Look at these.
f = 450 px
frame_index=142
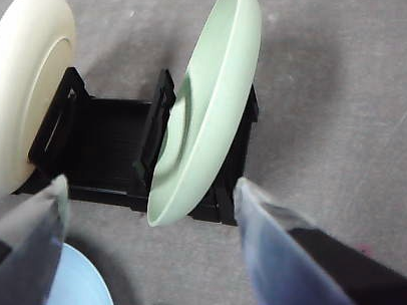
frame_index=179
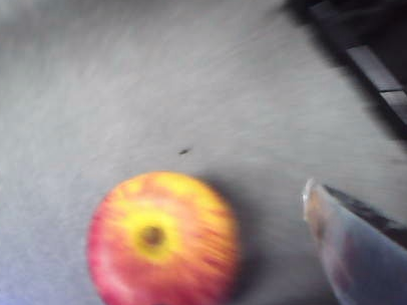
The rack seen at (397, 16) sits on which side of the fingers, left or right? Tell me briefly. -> The answer is right.
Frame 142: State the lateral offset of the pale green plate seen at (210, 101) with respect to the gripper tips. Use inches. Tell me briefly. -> Best guess: 1.3 inches right.
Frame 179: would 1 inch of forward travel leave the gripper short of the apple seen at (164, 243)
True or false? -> true
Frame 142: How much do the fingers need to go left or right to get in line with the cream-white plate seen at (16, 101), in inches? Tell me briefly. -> That's 3.9 inches left.
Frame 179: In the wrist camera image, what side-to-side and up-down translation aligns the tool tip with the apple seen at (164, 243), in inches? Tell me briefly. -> Jog 0.2 inches right and 2.7 inches down.
